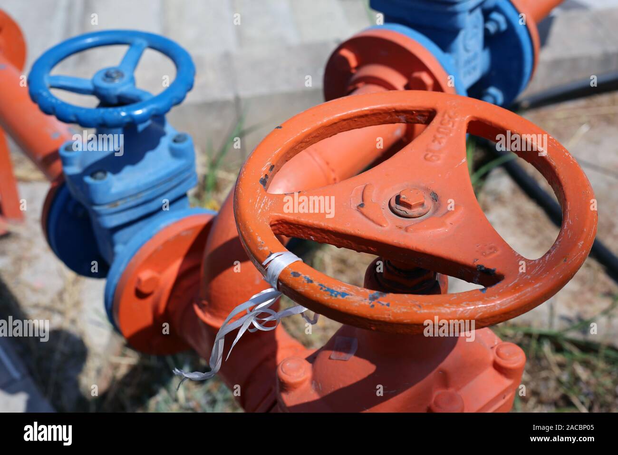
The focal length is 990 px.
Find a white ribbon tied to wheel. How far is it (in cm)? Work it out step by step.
Pixel: (253, 315)
Edge pixels: (178, 386), (301, 259)
Apparent size = sqrt((301 - 178)^2 + (386 - 259)^2) = 177 px
True size ≈ 14.2 cm
Distance from the camera = focal length * true size / apparent size = 990 * 14.2 / 177 = 79.4 cm
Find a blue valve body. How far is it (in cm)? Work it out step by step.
Pixel: (117, 156)
Edge pixels: (110, 315), (122, 30)
Apparent size = sqrt((122 - 110)^2 + (315 - 30)^2) = 285 px
True size ≈ 29.3 cm
Distance from the camera = focal length * true size / apparent size = 990 * 29.3 / 285 = 101.8 cm
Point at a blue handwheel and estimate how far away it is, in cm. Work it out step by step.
Pixel: (111, 81)
Edge pixels: (29, 87), (195, 74)
Apparent size = sqrt((195 - 29)^2 + (87 - 74)^2) = 167 px
True size ≈ 16.8 cm
Distance from the camera = focal length * true size / apparent size = 990 * 16.8 / 167 = 99.6 cm
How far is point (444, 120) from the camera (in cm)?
81.9
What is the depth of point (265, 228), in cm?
75.6
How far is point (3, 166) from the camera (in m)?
1.365
